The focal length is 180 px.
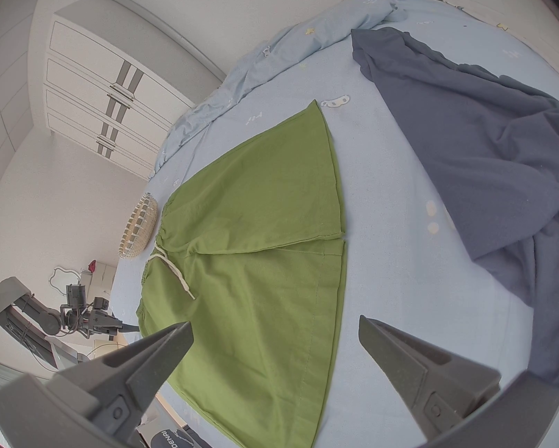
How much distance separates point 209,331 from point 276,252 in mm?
148

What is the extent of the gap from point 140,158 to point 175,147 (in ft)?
4.412

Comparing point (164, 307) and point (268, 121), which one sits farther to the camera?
point (268, 121)

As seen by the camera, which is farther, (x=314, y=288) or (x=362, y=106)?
(x=362, y=106)

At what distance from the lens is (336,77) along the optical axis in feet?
0.982

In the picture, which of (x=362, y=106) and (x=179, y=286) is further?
(x=179, y=286)

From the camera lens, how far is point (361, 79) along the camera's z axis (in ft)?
0.847

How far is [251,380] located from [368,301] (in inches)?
6.05

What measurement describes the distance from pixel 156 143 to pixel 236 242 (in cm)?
189.1

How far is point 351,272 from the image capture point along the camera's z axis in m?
0.159

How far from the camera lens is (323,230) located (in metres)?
0.182

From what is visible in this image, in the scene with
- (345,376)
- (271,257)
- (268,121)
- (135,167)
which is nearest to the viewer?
(345,376)

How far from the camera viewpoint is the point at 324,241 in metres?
0.182

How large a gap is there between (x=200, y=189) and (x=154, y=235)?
0.302m

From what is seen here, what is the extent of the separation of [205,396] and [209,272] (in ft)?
0.616

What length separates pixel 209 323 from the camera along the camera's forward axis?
0.731ft

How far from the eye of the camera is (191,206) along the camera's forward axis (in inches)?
13.23

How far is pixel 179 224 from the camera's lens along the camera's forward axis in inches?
13.53

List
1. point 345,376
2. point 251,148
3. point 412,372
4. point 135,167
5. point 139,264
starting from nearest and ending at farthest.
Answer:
point 412,372
point 345,376
point 251,148
point 139,264
point 135,167

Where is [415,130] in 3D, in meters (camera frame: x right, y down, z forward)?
(0.159, -0.111, 0.167)

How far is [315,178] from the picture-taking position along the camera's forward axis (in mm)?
222

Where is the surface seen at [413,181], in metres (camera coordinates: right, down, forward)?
(0.135, -0.044, 0.155)

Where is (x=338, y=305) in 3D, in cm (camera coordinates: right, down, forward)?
(5.6, 7.4, 15.2)
